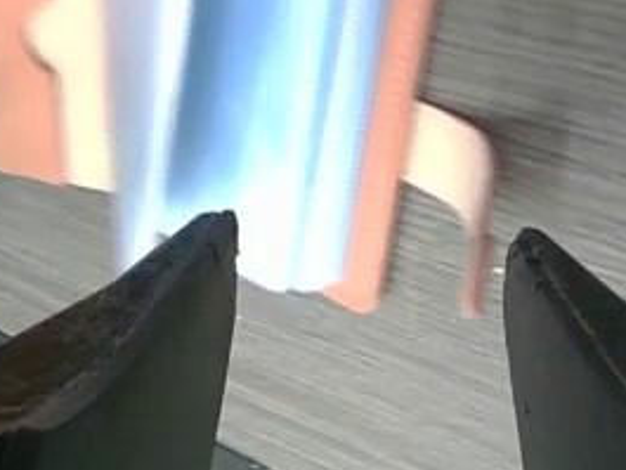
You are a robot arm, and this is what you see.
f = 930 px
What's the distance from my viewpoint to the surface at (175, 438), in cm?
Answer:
From where the picture was taken, the surface at (175, 438) is about 11.2 centimetres away.
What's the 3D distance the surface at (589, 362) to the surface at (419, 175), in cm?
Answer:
A straight line from the surface at (589, 362) to the surface at (419, 175) would be 12.8 centimetres long.
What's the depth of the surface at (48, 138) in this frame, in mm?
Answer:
The estimated depth of the surface at (48, 138) from the camera is 260 millimetres.
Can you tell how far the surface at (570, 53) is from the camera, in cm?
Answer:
The camera is separated from the surface at (570, 53) by 17.9 centimetres.
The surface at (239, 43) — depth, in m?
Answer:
The surface at (239, 43) lies at roughly 0.199 metres from the camera.
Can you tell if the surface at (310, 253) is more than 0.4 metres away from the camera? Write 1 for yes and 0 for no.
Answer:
0
